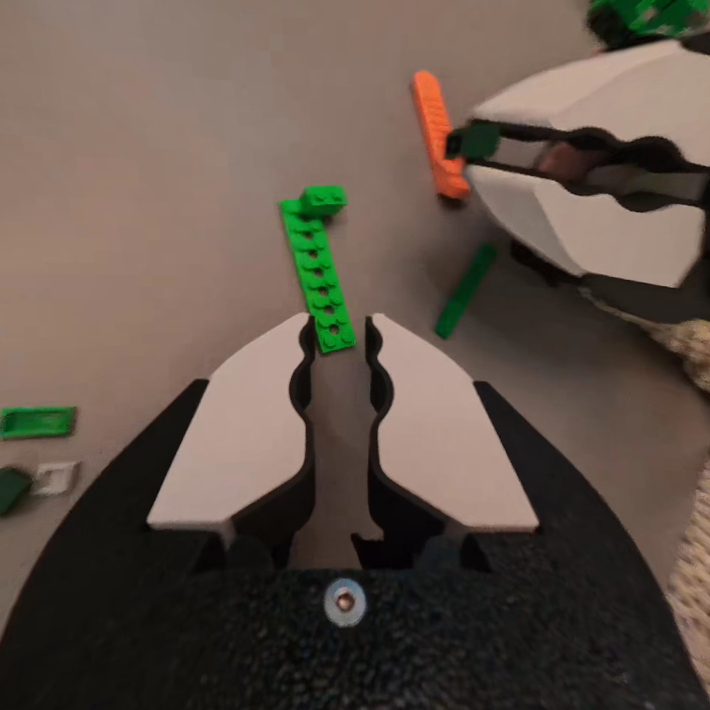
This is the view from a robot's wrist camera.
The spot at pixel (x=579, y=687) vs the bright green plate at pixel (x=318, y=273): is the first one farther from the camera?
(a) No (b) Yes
a
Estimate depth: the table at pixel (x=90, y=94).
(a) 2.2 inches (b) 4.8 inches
b
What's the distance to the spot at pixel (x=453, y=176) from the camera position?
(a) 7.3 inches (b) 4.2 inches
a
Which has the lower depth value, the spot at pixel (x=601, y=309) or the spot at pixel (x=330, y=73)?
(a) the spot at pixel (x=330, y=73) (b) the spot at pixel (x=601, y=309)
a
